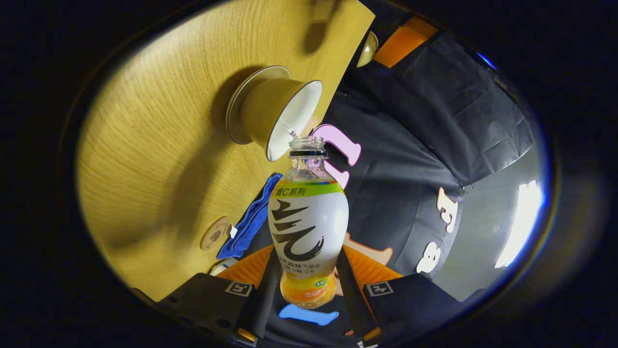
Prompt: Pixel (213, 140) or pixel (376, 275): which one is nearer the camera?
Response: Pixel (376, 275).

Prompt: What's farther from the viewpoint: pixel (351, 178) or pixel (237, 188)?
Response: Pixel (351, 178).

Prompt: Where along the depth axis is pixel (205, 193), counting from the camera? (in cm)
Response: 14.2 centimetres.

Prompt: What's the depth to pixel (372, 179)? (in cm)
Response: 58.6 centimetres.

